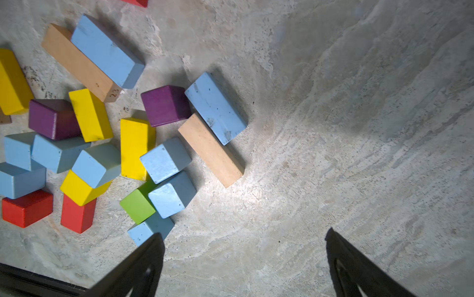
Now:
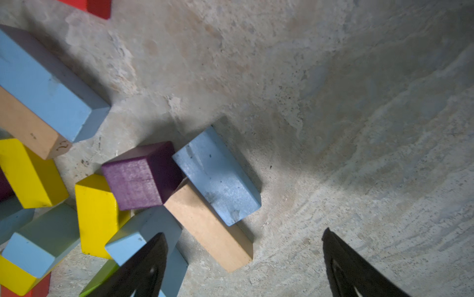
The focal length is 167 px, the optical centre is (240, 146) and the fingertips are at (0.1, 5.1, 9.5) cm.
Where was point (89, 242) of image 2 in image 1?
[127, 165]
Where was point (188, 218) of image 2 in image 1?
[196, 140]
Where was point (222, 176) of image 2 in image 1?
[217, 105]
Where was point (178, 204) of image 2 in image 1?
[188, 129]
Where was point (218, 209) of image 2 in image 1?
[216, 131]
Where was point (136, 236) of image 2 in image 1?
[161, 146]
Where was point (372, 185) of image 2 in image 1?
[329, 112]
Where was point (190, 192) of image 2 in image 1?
[196, 119]
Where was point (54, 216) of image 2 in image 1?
[104, 147]
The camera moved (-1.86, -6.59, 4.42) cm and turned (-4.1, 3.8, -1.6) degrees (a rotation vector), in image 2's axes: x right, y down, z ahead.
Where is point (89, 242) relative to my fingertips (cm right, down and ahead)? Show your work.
Same point in image 1: (127, 165)
Lens distortion: small
Without the rotation = (127, 165) rotated by (4.1, -3.8, 1.6) degrees = (110, 150)
Shift in y = 150 - 242 = -92 px
Pixels from centre = 150 - 146 = 4 px
Depth = (focal length * move down - pixels from centre * move ahead) / shift = (167 * (-6.59) - 4 * 4.42) / (-92) = (-1100.53 - 17.68) / (-92) = -1118.21 / (-92) = 12.2 cm
Right of the camera ≈ -11.2 cm
Down from the camera ≈ 6.5 cm
Offset = (right, down, depth) - fingertips = (-11.2, 6.5, 12.2) - (0.1, 5.1, 9.5) = (-11.3, 1.4, 2.7) cm
Between the fingers? no
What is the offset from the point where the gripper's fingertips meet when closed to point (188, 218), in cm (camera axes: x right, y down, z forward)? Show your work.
Same point in image 1: (196, 140)
Lens distortion: small
Without the rotation = (196, 140) rotated by (4.1, -3.8, 1.6) degrees = (184, 126)
Shift in y = 126 - 218 = -92 px
Pixels from centre = 126 - 146 = -20 px
Depth = (focal length * move down - pixels from centre * move ahead) / shift = (167 * (-6.59) - (-20) * 4.42) / (-92) = (-1100.53 - (-88.4)) / (-92) = -1012.13 / (-92) = 11.0 cm
Right of the camera ≈ -3.4 cm
Down from the camera ≈ 4.4 cm
Offset = (right, down, depth) - fingertips = (-3.4, 4.4, 11.0) - (0.1, 5.1, 9.5) = (-3.5, -0.7, 1.5) cm
Between the fingers? no
